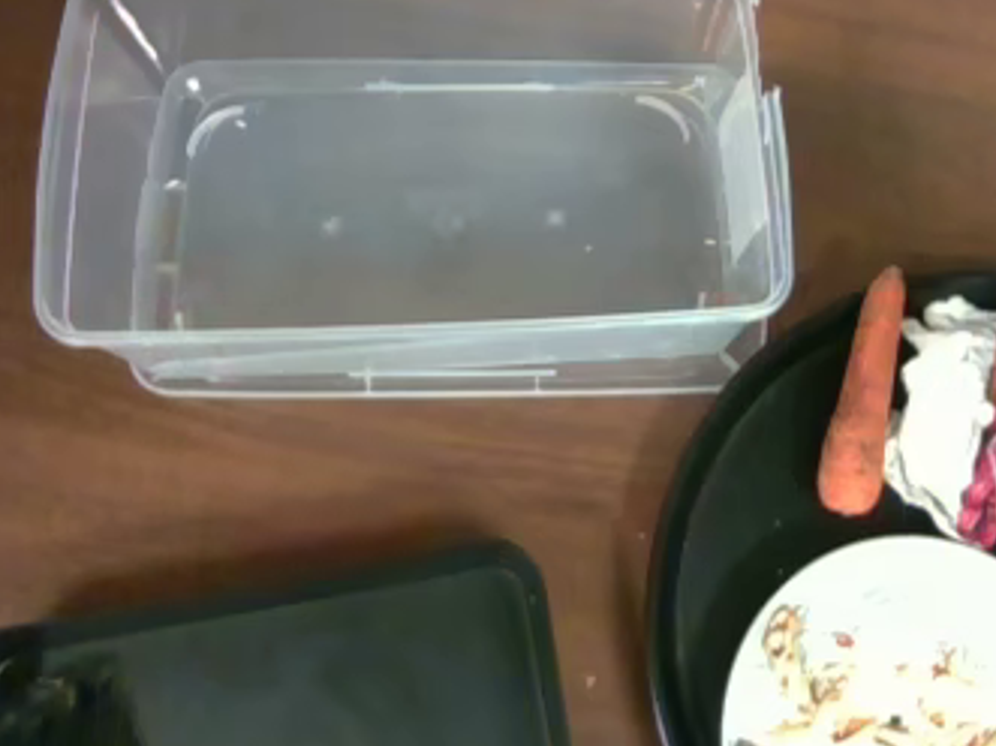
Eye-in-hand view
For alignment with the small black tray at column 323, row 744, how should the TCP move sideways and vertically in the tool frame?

138 mm left / 286 mm down

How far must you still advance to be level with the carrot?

359 mm

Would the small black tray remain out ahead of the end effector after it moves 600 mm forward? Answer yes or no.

no

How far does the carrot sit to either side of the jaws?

118 mm right

